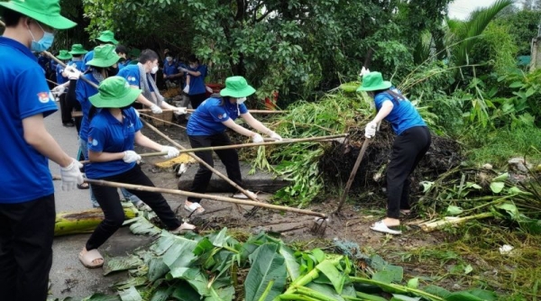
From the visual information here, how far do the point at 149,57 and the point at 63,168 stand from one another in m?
3.68

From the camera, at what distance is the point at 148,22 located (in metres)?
8.25

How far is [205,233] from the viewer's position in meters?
4.70

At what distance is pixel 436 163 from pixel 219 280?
137 inches

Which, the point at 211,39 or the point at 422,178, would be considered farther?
the point at 211,39

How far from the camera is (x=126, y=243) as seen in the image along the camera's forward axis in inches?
175

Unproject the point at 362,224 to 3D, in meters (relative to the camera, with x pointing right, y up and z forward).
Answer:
(1.02, -0.83, 5.20)

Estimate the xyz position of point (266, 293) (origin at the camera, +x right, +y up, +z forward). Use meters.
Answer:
(-0.03, -0.91, 2.97)

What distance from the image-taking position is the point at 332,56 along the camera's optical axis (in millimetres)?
8859

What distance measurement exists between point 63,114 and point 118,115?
6.34m

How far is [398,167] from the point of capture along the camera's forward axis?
4.94 m

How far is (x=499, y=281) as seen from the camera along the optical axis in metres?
3.88

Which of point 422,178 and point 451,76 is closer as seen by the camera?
point 422,178

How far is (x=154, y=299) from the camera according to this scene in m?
3.34

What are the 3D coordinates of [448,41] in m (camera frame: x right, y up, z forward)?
(3.90, 2.40, 10.19)

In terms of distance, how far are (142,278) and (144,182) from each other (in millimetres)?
878

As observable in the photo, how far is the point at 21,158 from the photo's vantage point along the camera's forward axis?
2.60 m

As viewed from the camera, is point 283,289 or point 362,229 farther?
point 362,229

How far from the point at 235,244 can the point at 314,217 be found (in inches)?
67.4

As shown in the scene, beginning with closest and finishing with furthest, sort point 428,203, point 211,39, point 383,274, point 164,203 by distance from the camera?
point 383,274, point 164,203, point 428,203, point 211,39

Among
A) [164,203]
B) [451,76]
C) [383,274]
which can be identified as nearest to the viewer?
[383,274]

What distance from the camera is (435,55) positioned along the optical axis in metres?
9.00

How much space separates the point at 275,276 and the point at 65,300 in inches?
60.7
